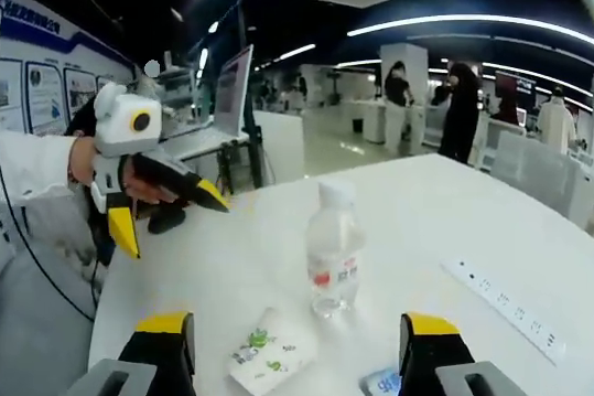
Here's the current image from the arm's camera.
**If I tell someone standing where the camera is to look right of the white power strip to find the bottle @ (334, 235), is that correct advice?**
no

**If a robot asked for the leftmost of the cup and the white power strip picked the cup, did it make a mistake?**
no

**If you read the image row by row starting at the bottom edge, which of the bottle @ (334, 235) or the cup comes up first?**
the cup

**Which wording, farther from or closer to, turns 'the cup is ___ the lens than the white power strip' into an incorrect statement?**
farther from

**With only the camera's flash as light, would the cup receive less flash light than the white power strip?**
no

